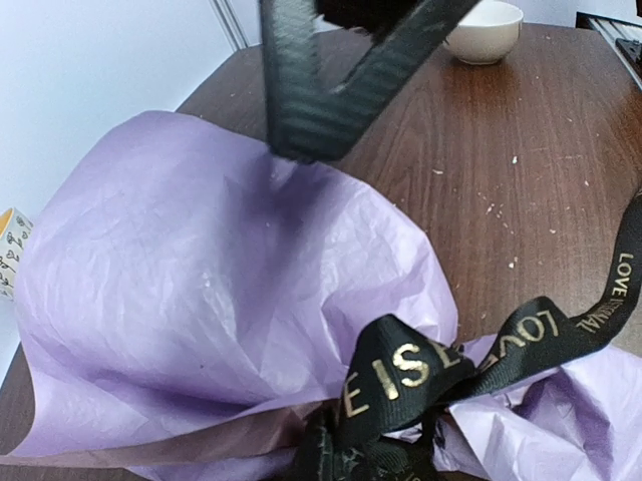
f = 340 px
Prompt: To lose sight of the lilac paper at (204,276) as quickly as possible by panning, which way should the camera go, right or left?
Response: right

Prompt: Would a gripper entering from the right border of the photo reach the lilac paper at (204,276) sooner than one entering from the left border?
Response: no

Prompt: Is the white bowl at (487,34) closer to the right or left edge of the photo?
Response: right

Prompt: With columns numbered from the right edge, is the column shift that would bring the white bowl at (487,34) to the centre negative or positive?
Response: positive

